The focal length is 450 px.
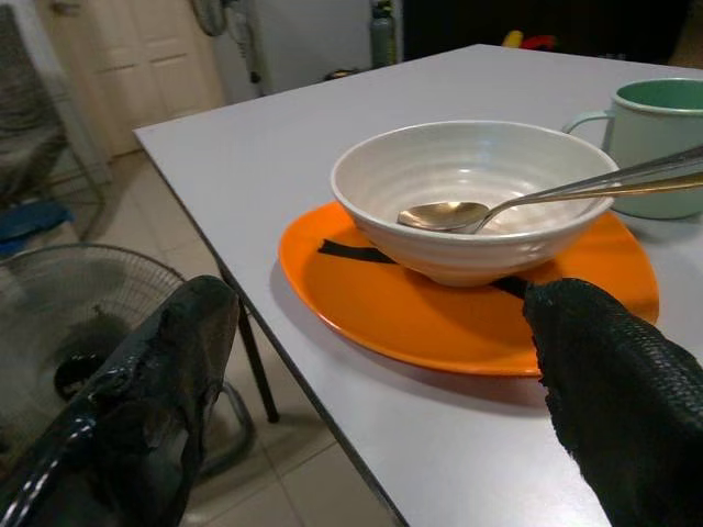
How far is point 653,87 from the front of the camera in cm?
33.0

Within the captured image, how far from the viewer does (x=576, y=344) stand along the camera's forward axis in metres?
0.078

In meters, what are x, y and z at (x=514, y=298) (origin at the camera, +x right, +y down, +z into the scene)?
(0.093, 0.022, 0.253)

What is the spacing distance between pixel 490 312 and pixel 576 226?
6.7 cm

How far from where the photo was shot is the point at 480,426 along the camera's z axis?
19.7cm

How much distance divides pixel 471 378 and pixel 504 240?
0.070m

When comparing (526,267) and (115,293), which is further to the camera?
(115,293)

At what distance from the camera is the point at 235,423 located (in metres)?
0.972

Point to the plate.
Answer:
(461, 320)

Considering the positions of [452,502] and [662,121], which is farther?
[662,121]

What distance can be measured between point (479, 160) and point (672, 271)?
0.443 feet

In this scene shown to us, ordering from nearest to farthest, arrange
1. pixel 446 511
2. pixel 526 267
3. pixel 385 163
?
1. pixel 446 511
2. pixel 526 267
3. pixel 385 163

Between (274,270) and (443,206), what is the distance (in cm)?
12.1

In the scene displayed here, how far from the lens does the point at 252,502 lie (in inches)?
33.47

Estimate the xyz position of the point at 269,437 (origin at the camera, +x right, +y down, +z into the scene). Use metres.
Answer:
(-0.170, 0.376, 0.937)

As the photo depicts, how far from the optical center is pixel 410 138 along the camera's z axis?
1.034 ft

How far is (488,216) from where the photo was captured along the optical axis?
0.260 metres

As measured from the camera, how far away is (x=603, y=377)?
71 mm
